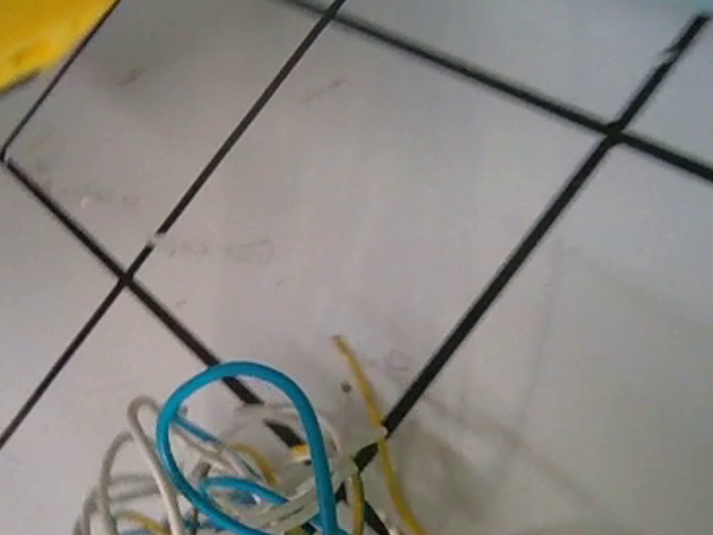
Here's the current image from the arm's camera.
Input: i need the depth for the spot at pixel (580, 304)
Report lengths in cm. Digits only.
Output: 16.5
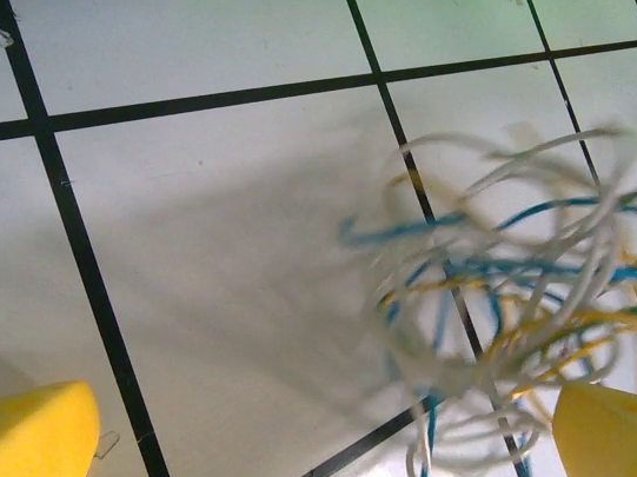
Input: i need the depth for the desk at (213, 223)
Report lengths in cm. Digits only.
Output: 11.7
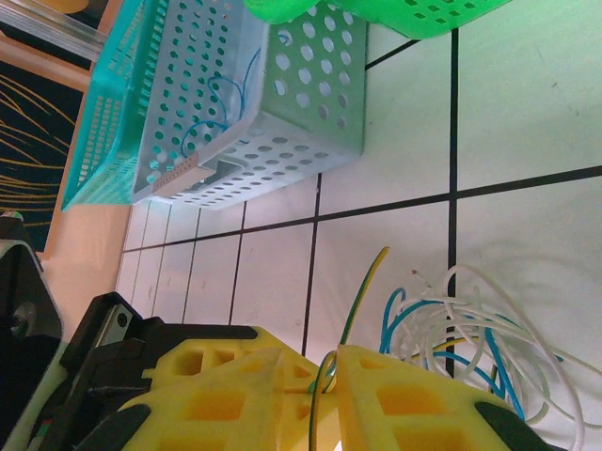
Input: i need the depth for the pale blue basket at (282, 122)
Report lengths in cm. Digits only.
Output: 18.6
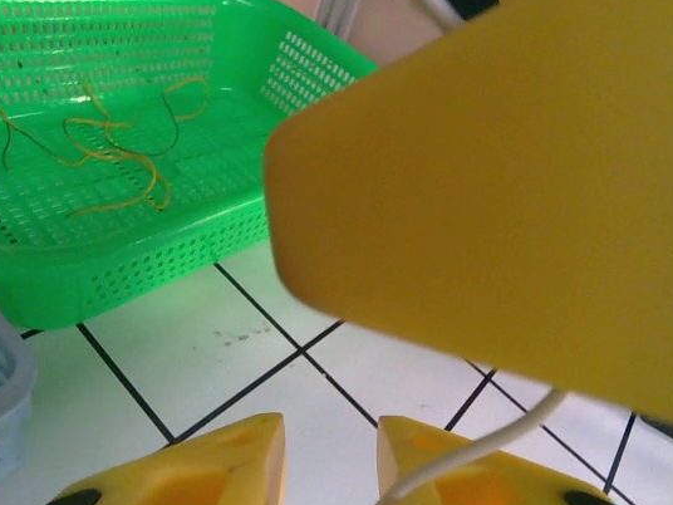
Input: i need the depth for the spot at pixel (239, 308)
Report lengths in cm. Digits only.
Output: 33.2
